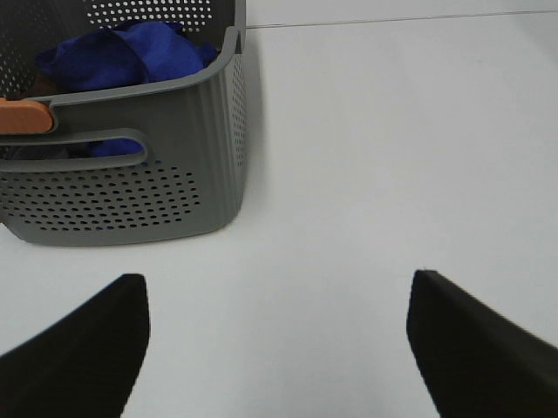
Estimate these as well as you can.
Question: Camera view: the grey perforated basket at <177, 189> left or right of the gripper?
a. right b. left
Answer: b.

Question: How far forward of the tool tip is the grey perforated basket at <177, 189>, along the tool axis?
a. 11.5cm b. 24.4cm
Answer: b.

